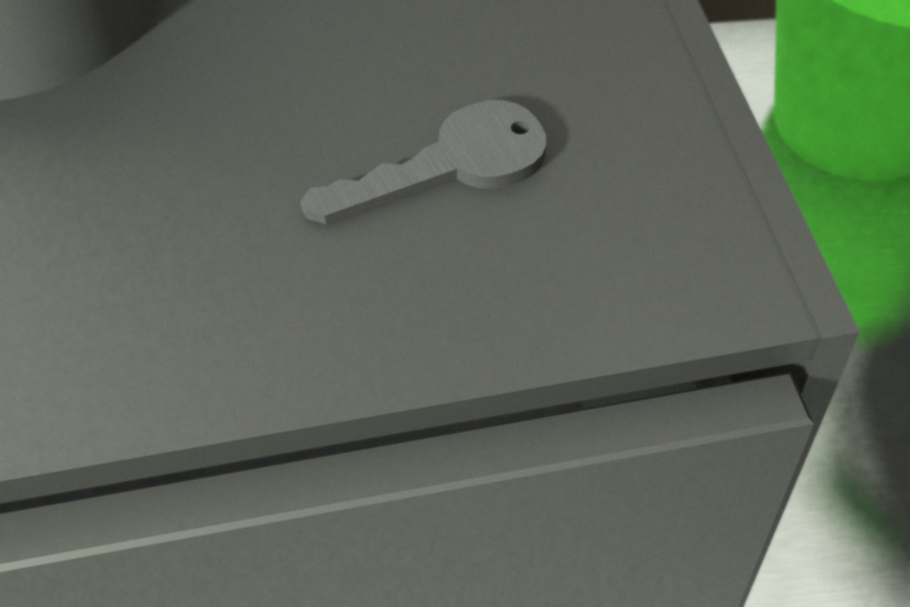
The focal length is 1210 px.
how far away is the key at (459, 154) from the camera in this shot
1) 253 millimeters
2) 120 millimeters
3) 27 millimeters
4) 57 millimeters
1
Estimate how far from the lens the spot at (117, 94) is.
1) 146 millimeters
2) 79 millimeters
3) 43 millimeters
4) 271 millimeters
4
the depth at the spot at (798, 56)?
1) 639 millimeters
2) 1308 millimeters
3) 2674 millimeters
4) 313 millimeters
1
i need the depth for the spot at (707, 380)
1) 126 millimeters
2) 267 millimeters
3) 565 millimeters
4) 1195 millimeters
2
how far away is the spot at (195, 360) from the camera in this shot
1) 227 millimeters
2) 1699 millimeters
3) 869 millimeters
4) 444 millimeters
1
